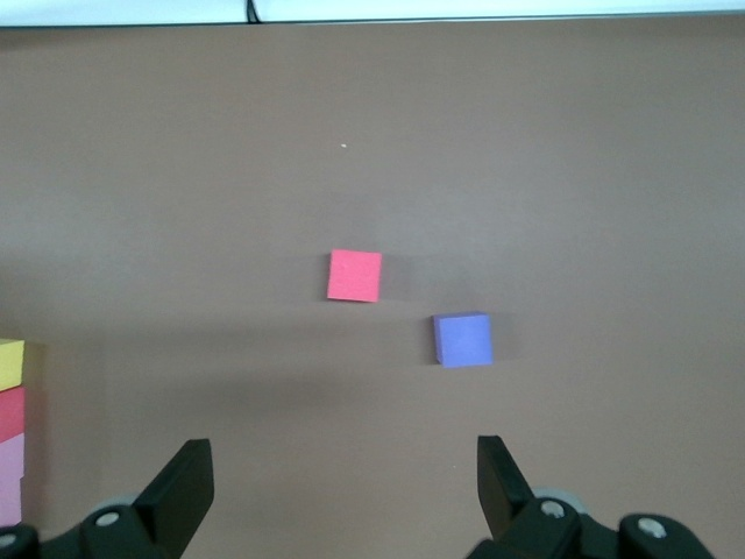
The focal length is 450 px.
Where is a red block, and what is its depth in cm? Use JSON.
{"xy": [12, 398], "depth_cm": 58.0}
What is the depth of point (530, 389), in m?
0.60
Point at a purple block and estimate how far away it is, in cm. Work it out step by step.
Location: (463, 332)
Edge pixels: (436, 342), (491, 337)
Size in pixels = sqrt((491 - 436)^2 + (342 - 337)^2) = 55 px
Actual size: about 6.5 cm
Depth = focal length * actual size / size in pixels = 450 * 6.5 / 55 = 53.2 cm
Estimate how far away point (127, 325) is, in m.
0.60
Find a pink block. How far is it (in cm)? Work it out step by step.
Location: (355, 270)
Edge pixels: (330, 273), (378, 277)
Size in pixels = sqrt((378 - 330)^2 + (277 - 273)^2) = 48 px
Actual size: about 5.8 cm
Depth = focal length * actual size / size in pixels = 450 * 5.8 / 48 = 54.4 cm
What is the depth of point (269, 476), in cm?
60.0
